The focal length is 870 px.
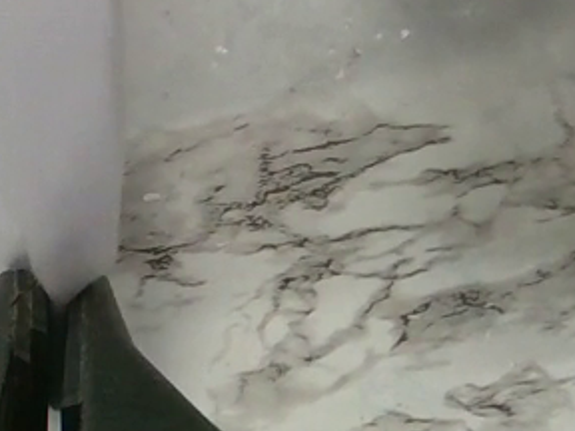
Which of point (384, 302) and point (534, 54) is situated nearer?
point (534, 54)

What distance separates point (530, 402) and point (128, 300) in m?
0.112

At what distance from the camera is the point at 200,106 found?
17.6 centimetres

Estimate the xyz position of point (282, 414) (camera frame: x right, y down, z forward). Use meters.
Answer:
(-0.002, 0.052, 0.233)

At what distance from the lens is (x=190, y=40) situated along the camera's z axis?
0.547 ft

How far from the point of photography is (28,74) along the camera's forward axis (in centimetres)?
15.8

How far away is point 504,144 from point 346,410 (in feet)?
0.271

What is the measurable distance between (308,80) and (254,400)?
0.297 feet

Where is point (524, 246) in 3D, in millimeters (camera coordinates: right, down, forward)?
(52, 7, 214)

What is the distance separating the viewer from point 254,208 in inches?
7.60

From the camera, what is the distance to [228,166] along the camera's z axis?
185 millimetres

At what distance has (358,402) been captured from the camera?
23.5 centimetres

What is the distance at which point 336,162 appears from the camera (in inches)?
7.50

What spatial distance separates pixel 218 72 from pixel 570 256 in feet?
0.321

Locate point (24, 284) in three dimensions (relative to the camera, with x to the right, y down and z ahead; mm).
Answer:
(-41, 11, 130)

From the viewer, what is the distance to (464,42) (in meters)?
0.180

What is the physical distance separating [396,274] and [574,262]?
42 mm

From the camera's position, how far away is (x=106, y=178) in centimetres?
17.2
